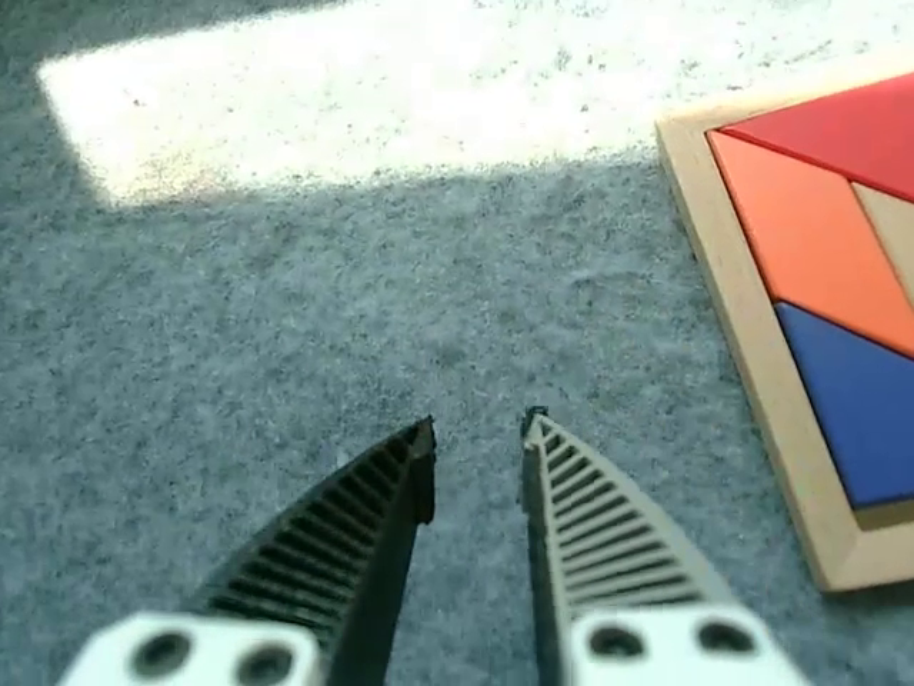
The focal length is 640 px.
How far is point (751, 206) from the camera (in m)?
0.157
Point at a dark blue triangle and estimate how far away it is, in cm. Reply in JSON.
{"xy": [859, 382], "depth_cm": 14.0}
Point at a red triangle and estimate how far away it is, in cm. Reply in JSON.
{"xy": [854, 132], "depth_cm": 15.6}
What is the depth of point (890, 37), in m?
0.173
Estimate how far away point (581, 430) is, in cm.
15.7
